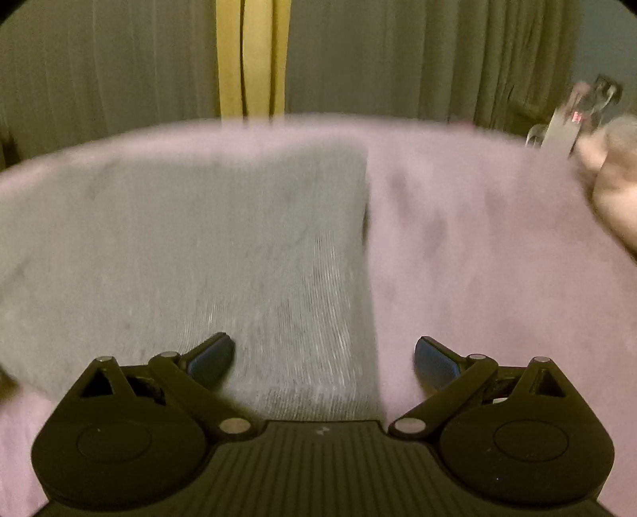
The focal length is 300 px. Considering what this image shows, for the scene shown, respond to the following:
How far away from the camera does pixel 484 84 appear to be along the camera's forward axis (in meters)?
0.951

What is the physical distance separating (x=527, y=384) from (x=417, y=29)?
1.253 meters

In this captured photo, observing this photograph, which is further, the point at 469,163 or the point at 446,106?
the point at 446,106

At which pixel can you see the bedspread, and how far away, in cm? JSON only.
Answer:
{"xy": [478, 259], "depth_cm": 23.5}

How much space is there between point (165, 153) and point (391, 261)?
9.98 inches

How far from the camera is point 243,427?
0.184 ft

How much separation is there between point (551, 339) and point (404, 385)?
131mm

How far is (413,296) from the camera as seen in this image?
207 millimetres

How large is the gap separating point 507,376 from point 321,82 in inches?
46.13

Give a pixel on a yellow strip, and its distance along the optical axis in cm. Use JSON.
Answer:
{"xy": [251, 56], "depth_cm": 84.9}

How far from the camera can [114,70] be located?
2.454 feet

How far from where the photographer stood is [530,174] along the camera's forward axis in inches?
14.04

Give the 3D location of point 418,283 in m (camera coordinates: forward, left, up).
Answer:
(0.215, -0.071, -0.010)

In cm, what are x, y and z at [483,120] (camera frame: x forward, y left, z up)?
(106.9, -71.9, 68.0)

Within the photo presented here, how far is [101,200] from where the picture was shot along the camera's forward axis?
21.1 cm

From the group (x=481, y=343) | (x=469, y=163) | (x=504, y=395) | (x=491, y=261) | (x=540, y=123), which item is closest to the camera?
(x=504, y=395)

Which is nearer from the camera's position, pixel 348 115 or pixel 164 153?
pixel 164 153

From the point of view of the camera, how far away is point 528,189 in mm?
326

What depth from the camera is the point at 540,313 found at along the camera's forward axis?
0.636 ft
